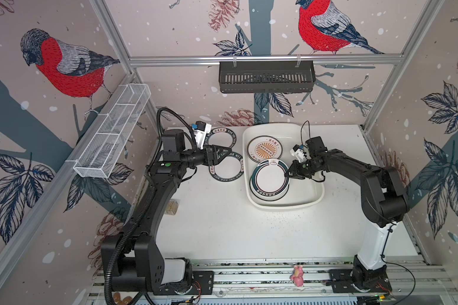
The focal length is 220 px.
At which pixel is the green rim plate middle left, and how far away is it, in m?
(230, 169), 1.089 m
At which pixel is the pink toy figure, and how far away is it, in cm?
(297, 276), 73.5 cm
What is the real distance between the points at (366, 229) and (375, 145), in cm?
72.8
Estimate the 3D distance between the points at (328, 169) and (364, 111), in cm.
66.1
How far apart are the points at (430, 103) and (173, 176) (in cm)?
92.7
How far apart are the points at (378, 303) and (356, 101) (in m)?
0.886
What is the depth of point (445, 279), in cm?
76.3
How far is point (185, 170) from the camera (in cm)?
63.6
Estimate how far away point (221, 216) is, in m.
0.919
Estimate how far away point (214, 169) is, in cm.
105.1
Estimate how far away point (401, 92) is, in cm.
101.2
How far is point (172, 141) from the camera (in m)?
0.617
